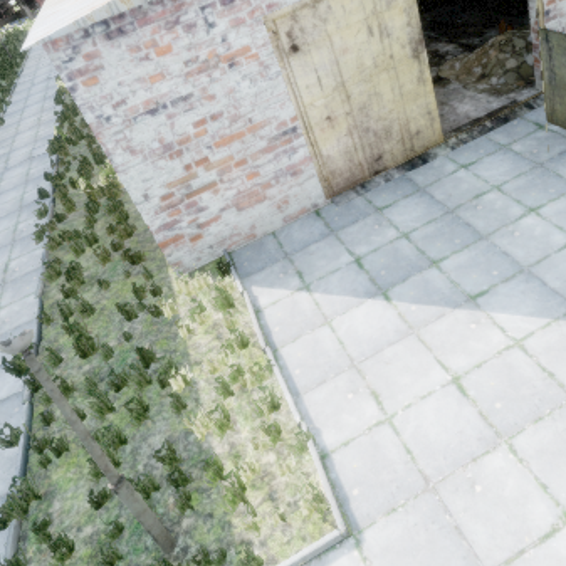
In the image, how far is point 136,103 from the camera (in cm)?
880

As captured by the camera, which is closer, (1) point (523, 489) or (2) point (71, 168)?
(1) point (523, 489)

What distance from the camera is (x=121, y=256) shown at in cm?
1201

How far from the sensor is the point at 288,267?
10.1 meters

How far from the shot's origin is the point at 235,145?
978 centimetres

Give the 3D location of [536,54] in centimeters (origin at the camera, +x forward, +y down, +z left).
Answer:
(1091, -505, -563)

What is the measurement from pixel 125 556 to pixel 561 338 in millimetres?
6064

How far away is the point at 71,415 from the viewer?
5.86m

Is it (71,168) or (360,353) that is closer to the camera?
(360,353)

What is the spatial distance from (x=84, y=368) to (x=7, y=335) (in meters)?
2.66

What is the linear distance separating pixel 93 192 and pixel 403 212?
29.3 ft

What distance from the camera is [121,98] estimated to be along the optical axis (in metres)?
8.68

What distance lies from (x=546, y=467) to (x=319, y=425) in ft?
9.01

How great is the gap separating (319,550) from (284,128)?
6729mm

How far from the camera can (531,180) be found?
9531 mm

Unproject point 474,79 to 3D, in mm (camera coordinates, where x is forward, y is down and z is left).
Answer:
(12814, -5203, -4914)

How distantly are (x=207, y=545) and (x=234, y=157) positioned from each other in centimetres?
609

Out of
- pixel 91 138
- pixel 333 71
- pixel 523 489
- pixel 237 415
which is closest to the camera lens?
pixel 523 489

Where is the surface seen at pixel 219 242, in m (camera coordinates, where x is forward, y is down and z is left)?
(10.86, -0.87, 1.26)

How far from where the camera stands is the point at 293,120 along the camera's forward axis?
983 cm

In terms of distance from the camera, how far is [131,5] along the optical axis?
25.2 ft

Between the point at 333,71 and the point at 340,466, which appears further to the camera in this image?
the point at 333,71

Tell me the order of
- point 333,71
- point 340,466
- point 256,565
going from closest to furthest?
point 256,565
point 340,466
point 333,71
